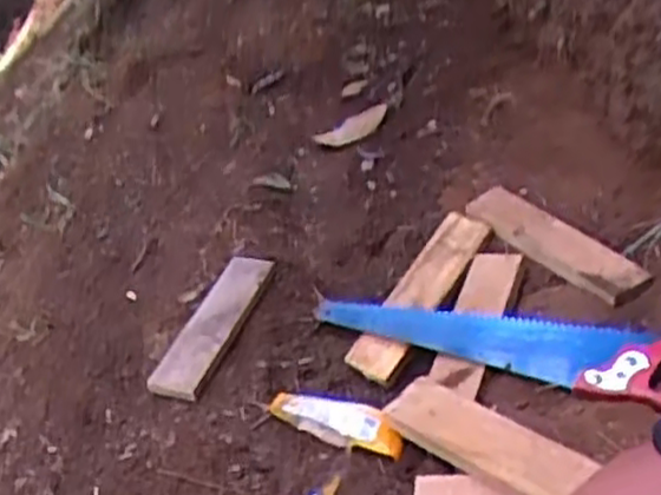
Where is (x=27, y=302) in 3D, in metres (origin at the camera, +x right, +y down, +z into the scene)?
(-0.470, 0.085, 1.331)

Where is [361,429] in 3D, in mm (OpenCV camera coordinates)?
(33, 194, 918)

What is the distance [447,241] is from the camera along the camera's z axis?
1054 mm

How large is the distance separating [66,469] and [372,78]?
76.4cm

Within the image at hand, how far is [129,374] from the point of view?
3.605ft

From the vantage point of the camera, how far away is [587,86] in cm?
108.5

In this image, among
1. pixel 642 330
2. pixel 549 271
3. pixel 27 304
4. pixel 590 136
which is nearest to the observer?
pixel 642 330

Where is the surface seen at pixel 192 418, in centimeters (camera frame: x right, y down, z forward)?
(-15.8, 19.7, 98.6)

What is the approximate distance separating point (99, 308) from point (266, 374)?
30.6 centimetres

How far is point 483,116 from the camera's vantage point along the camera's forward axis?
3.933 feet

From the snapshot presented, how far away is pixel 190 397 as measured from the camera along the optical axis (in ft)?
3.33

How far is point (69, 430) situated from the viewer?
40.45 inches

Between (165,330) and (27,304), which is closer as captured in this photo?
(165,330)

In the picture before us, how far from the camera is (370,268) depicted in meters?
1.13

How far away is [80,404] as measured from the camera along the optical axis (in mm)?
1052

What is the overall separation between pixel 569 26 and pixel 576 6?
0.03 meters

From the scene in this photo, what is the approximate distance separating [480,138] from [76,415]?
650 mm

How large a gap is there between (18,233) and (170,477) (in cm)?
78.3

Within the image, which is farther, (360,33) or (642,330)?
(360,33)

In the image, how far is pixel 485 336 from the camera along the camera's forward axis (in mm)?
930

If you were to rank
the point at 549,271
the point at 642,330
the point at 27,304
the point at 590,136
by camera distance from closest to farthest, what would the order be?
the point at 642,330 < the point at 549,271 < the point at 590,136 < the point at 27,304

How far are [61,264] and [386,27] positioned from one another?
2.132 ft

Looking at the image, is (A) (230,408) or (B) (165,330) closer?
(A) (230,408)
